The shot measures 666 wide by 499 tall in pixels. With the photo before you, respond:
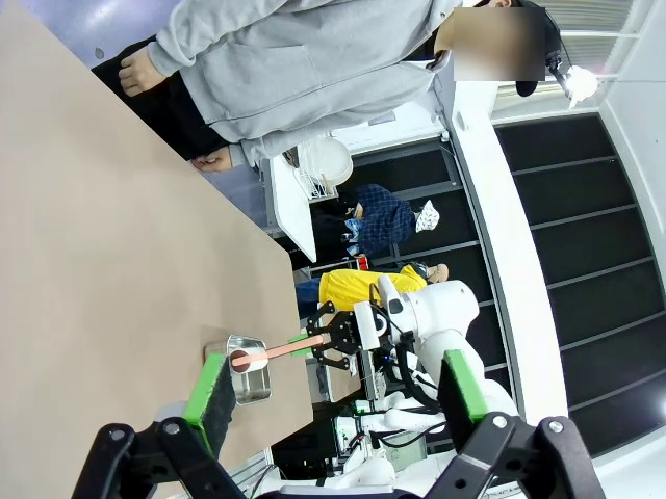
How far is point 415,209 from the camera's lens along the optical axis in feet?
17.850

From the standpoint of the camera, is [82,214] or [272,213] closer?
[82,214]

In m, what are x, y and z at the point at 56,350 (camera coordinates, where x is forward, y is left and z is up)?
(0.316, 0.291, -0.101)

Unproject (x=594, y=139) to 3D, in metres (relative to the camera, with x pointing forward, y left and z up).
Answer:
(4.504, -3.916, 1.723)

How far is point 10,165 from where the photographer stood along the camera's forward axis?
0.934 feet

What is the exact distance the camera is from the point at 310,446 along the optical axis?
197.4cm

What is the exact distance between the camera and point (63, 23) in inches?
46.21

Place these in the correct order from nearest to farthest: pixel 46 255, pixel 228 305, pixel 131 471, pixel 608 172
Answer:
pixel 131 471
pixel 46 255
pixel 228 305
pixel 608 172

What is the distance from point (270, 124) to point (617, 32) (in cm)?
502.6

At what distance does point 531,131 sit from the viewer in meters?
4.873

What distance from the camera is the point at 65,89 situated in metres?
0.374

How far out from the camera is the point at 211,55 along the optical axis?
0.672 meters

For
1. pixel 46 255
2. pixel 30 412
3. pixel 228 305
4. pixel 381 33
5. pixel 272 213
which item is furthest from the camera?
pixel 272 213

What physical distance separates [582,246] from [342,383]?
385.5cm

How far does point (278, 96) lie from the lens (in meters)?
0.745

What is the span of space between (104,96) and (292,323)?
2.949 ft

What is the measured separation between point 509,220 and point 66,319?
16.336 feet

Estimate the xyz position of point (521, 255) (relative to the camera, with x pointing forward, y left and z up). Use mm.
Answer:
(4401, -2411, 1)

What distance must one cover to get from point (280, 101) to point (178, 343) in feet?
1.727

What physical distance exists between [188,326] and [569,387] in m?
4.771

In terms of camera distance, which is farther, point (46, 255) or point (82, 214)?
point (82, 214)

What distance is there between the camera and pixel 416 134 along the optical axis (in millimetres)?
5513

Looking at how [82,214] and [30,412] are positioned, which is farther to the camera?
[82,214]
